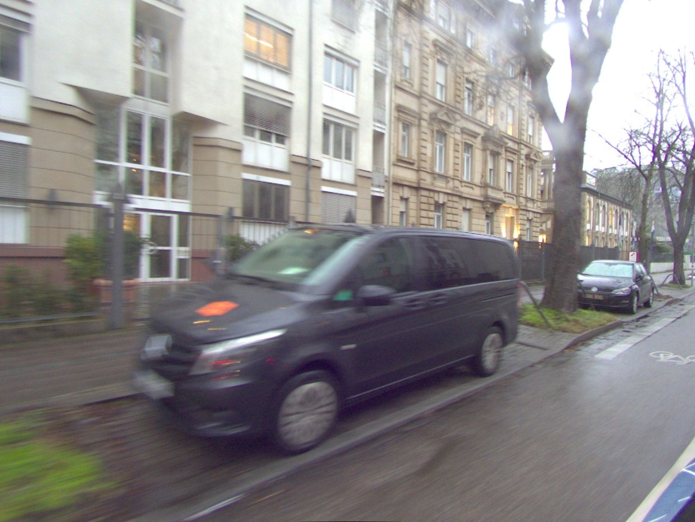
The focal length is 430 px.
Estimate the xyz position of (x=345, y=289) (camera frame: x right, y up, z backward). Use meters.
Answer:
(-0.02, -0.24, -3.77)

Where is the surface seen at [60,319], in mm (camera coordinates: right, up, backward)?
(-4536, -886, -6852)

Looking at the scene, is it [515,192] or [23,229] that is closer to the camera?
[23,229]

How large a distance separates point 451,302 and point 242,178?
39.2 feet

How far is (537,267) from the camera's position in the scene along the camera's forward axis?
1939 cm

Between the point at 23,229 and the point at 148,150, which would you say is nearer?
the point at 23,229

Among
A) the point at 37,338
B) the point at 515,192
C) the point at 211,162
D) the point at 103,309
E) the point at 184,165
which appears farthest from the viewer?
the point at 515,192

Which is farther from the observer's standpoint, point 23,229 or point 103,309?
point 23,229

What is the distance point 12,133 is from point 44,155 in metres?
0.78

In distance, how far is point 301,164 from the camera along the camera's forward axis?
17136mm

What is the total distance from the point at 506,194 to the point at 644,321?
20784 millimetres

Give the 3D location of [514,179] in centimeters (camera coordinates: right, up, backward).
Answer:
(1211, 565, -3096)

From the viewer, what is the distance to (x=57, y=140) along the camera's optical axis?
11322 millimetres

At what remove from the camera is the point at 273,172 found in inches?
636

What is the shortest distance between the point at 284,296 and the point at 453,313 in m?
2.26

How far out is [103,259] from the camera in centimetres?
694

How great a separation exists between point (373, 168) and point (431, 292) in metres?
16.5

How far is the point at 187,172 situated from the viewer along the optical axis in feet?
47.4

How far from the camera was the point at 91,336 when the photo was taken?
21.6 ft

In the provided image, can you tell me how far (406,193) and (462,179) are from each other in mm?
5725

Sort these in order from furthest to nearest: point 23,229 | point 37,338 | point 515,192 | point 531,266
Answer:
point 515,192, point 531,266, point 23,229, point 37,338

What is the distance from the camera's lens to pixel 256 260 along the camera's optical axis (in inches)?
188

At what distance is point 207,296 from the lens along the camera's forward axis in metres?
3.67
